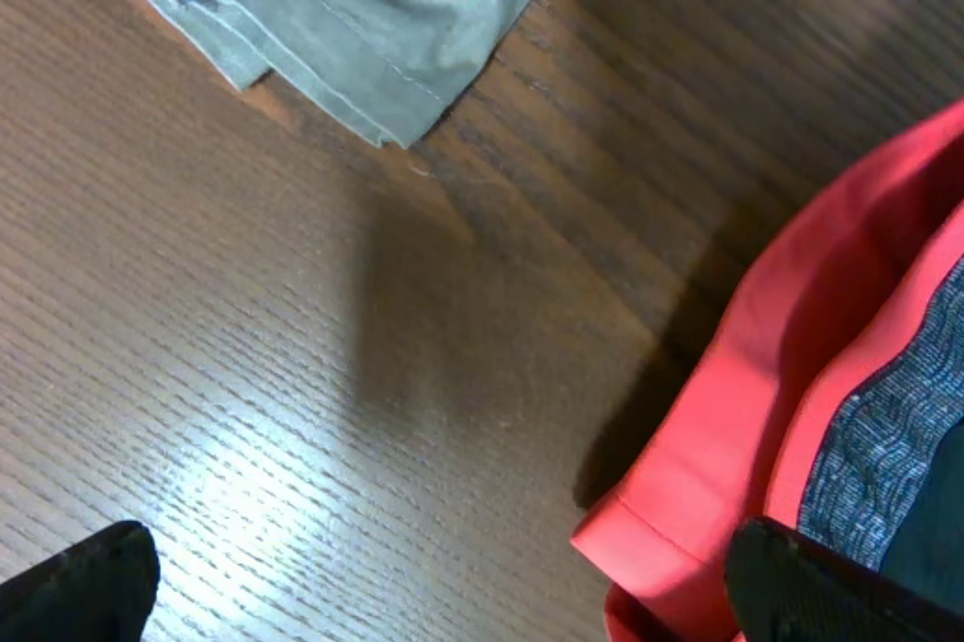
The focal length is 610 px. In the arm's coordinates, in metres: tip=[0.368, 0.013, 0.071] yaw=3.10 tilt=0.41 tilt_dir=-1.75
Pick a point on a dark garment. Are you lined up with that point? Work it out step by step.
Dark garment: at (959, 557)
Spot straight below the gripper: (425, 440)
Offset right in the image ≈ 0.155 m
Offset up in the image ≈ -0.033 m
Image right, in the arm's axes = (cos(yaw), sin(yaw)) = (cos(3.10), sin(3.10)) = (-0.999, 0.042)
Image up, in the arm's axes = (-sin(yaw), cos(yaw)) = (-0.042, -0.999)
Move = offset right * image right + offset up * image up = 0.155 * (-0.999, 0.042) + (-0.033) * (-0.042, -0.999) = (-0.153, 0.039) m
New position = tip + move = (0.368, 0.013) + (-0.153, 0.039) = (0.215, 0.052) m
Length of the move = sqrt((-0.153)^2 + 0.039^2) = 0.158 m
Lined up (within 0.02 m)? 0.158 >= 0.02, so no
